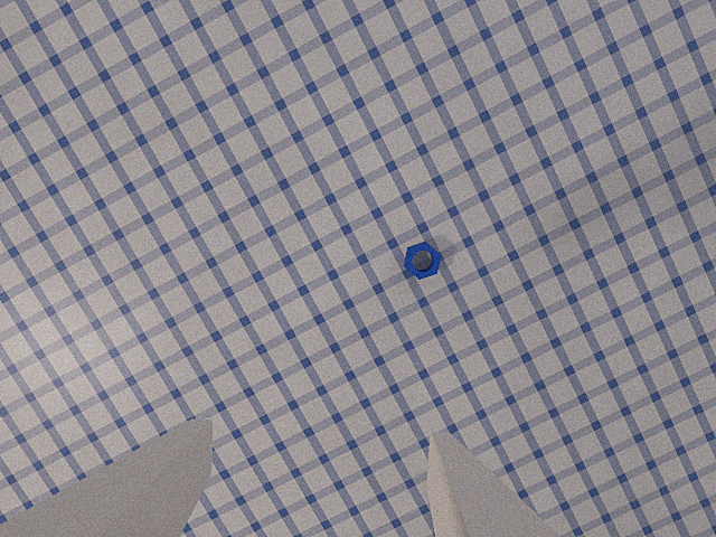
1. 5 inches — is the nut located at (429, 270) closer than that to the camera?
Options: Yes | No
No
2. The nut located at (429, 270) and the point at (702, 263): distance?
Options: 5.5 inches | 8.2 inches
5.5 inches
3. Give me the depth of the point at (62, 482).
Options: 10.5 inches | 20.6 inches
10.5 inches
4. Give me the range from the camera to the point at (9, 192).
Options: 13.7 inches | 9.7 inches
9.7 inches
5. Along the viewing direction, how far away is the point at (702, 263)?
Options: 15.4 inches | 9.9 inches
9.9 inches
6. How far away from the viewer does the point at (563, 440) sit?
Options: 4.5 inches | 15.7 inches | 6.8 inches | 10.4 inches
10.4 inches
